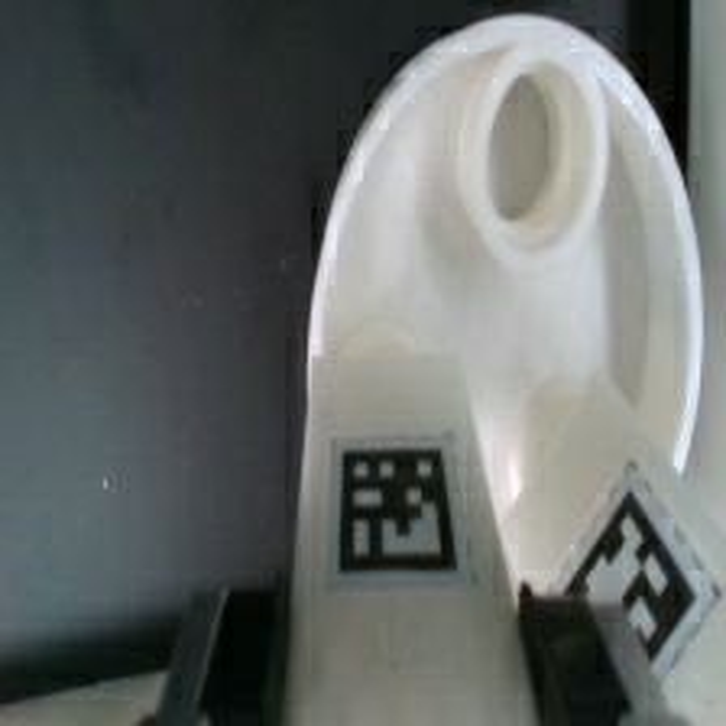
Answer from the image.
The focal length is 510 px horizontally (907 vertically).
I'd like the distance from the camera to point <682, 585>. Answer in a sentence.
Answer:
I'd say 10.9 cm.
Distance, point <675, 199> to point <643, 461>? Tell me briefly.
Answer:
Around 4.9 cm.
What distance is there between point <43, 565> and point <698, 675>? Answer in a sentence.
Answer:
That's roughly 19.2 cm.
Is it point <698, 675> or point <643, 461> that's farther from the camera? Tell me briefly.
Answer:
Probably point <643, 461>.
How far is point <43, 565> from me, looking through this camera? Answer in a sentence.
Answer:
That's 17.7 cm.
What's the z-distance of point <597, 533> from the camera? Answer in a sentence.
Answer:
The camera is 12.9 cm from point <597, 533>.
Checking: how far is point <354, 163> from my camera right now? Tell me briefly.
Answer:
14.9 cm or so.
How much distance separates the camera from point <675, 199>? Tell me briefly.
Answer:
Approximately 14.6 cm.
